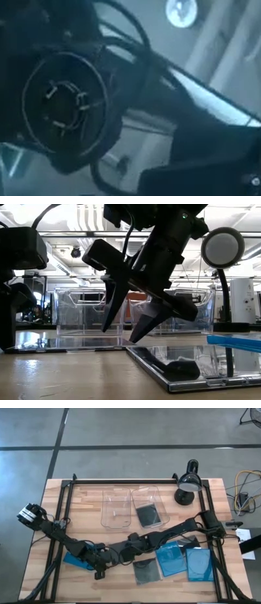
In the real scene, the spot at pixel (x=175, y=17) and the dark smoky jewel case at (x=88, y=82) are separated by three centimetres, point to point.
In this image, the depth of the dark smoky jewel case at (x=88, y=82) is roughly twelve centimetres.
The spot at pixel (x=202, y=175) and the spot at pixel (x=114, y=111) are three centimetres apart.
